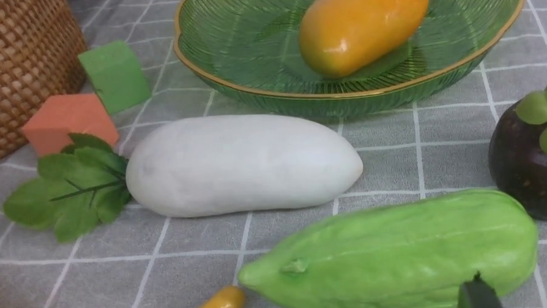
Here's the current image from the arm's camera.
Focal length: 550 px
estimated depth of point <119, 236> (m) = 0.32
estimated 3D distance, point <266, 63> to the gourd at <396, 258> (m) = 0.25
the gourd at <396, 258> depth (from camera) (m) = 0.22
Distance (point <119, 236>, point <216, 41>) (m) = 0.18
